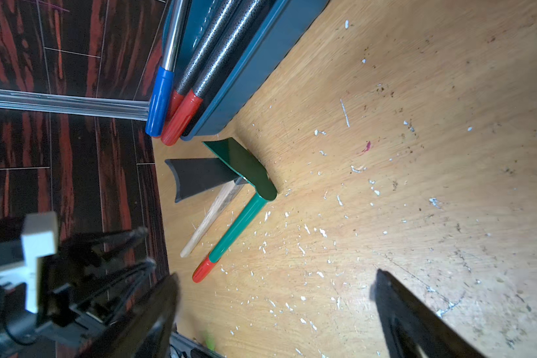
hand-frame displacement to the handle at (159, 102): Left by 18.8 cm / up by 0.6 cm / forward by 29.9 cm
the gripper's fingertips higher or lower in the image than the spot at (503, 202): Lower
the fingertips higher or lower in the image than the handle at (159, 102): Lower
